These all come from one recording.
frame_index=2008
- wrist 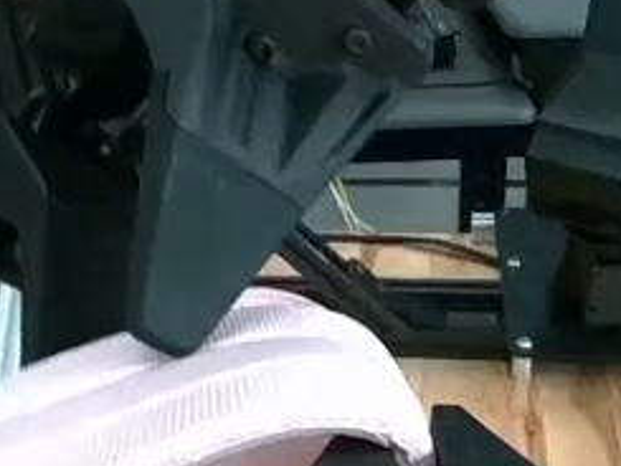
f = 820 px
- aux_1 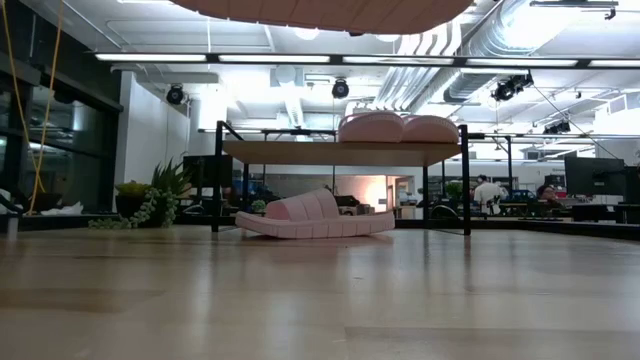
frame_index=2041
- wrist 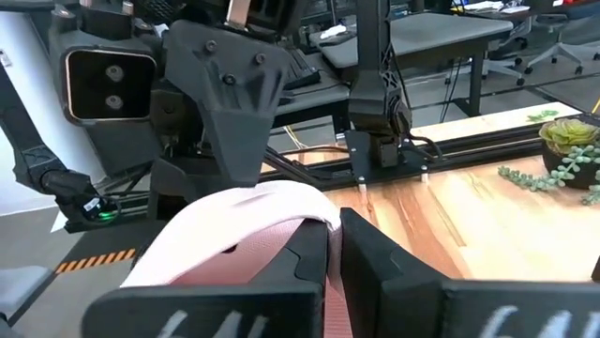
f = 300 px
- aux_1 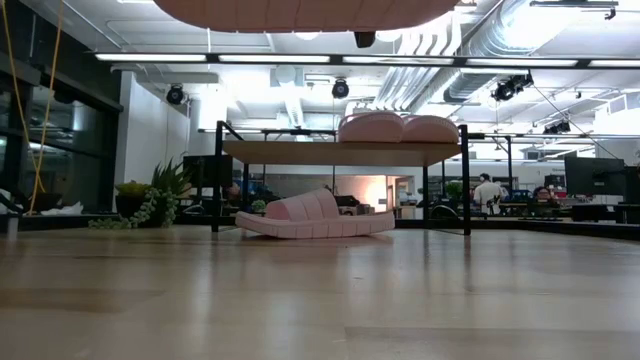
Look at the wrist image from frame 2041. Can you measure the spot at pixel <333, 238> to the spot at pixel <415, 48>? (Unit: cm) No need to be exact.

80

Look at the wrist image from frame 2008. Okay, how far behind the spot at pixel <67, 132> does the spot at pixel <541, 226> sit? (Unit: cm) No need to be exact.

45

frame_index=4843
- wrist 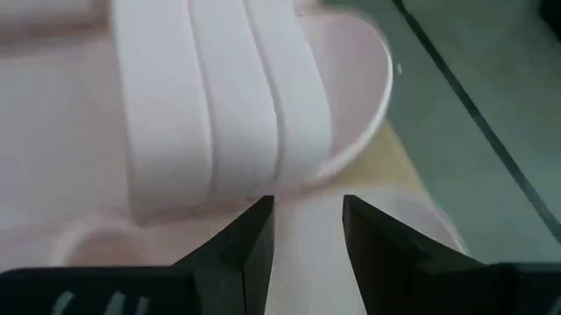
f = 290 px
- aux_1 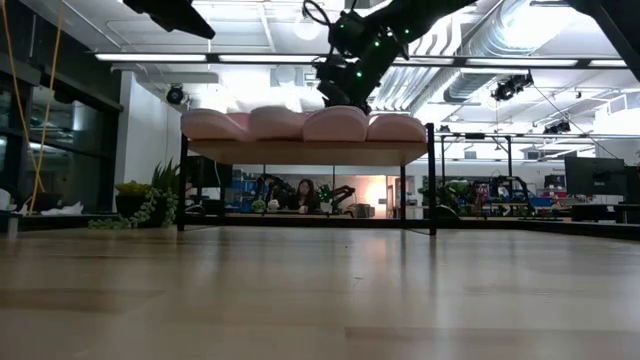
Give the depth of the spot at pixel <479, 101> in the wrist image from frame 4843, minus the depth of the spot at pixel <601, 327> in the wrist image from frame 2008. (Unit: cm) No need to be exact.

104

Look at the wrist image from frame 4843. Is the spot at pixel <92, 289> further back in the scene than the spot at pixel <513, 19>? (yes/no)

no

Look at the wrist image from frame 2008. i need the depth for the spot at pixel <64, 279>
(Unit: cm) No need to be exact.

20

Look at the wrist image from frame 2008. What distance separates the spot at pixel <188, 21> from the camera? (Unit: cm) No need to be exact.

15

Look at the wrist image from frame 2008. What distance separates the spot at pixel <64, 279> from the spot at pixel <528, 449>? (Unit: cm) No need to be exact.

34

